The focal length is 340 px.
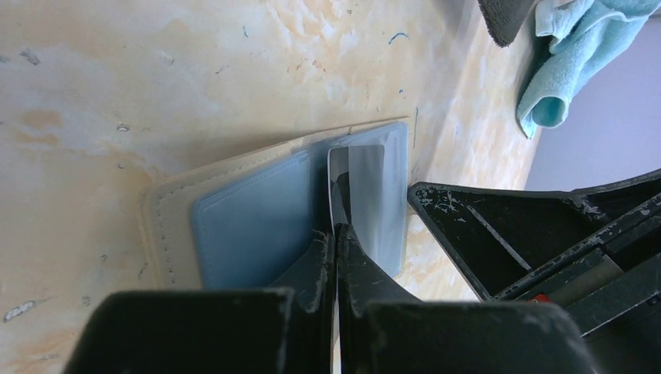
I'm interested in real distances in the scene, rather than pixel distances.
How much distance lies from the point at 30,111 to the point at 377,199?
0.471ft

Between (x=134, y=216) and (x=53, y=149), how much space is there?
2.6cm

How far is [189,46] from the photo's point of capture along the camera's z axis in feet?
0.31

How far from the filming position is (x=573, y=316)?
129 mm

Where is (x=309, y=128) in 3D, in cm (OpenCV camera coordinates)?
(-1.1, -2.4, 13.9)

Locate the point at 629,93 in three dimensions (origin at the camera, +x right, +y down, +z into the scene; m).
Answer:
(0.445, -0.141, 0.505)

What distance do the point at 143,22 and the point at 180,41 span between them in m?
0.01

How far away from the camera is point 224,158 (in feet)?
0.37

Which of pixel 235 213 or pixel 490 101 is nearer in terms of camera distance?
pixel 235 213

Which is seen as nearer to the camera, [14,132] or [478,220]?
[14,132]

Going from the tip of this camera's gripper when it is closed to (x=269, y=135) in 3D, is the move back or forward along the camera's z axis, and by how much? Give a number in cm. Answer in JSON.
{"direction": "back", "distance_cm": 2.6}

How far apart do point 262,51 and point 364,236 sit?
0.10 metres

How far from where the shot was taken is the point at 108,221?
0.09m

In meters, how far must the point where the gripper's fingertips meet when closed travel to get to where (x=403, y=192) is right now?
0.07

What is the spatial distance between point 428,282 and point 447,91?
154 mm

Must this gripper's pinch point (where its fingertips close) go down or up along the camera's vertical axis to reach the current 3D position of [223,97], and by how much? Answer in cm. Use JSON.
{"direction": "up", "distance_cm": 4.8}

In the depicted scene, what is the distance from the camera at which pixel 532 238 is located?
159 mm

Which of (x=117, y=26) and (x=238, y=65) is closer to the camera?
(x=117, y=26)

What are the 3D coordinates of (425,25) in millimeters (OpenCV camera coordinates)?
(50, -91, 189)

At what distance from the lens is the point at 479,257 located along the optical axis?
6.54 inches

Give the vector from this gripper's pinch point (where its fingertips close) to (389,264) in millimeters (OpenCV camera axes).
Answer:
(33, 29, 59)

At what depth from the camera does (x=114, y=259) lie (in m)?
0.09

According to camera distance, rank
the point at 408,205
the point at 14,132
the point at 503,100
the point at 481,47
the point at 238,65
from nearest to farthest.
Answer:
1. the point at 14,132
2. the point at 238,65
3. the point at 408,205
4. the point at 481,47
5. the point at 503,100

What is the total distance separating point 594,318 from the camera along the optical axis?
0.13 meters

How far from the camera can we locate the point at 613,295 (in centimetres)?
12.5

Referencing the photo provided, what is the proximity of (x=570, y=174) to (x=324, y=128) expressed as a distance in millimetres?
533

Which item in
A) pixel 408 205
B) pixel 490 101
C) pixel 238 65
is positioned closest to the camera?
pixel 238 65
